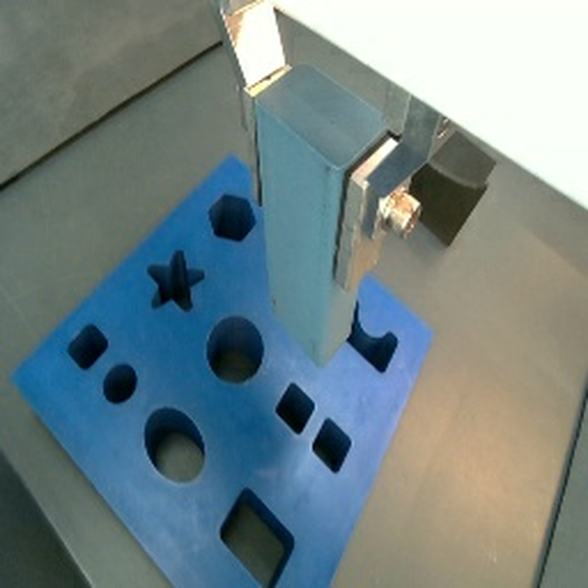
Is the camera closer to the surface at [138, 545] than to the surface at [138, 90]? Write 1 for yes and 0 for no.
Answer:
1
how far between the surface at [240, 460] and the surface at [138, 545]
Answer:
I'd say 9.1 cm.
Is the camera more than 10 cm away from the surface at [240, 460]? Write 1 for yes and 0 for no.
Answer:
1
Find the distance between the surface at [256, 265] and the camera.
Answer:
Looks like 30.7 cm.
